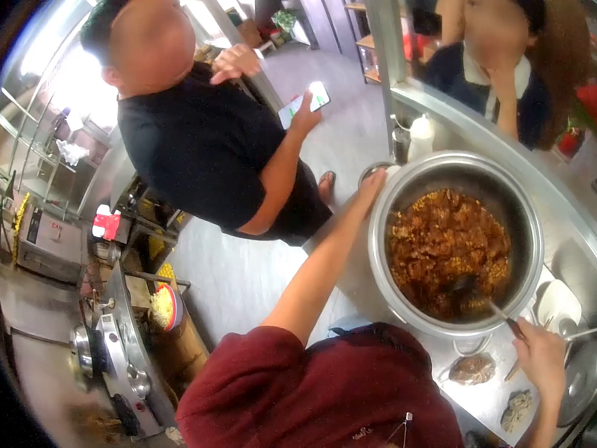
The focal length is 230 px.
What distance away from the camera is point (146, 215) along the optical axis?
1755 millimetres

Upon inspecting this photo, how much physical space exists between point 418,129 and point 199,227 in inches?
76.93

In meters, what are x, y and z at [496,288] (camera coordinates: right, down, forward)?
(0.455, 0.157, 0.371)

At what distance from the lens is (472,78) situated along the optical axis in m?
0.32

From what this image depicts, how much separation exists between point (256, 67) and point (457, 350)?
88.8cm

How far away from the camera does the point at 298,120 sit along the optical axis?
20.92 inches

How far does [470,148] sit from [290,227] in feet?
2.10

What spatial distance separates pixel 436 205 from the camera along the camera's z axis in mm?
489

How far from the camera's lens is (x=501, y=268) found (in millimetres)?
369

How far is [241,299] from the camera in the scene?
1.61 meters

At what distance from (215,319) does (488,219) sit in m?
1.87

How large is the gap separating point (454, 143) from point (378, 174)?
9.73 inches

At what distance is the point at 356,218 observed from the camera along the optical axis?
43.8 cm

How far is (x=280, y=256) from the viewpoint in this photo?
1665mm

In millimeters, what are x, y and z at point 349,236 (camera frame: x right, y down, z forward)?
(95, 24, 423)

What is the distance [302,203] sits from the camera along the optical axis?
871 millimetres

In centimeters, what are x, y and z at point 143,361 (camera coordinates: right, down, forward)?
(-85.8, 71.7, 85.2)

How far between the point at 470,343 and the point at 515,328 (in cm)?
34.1
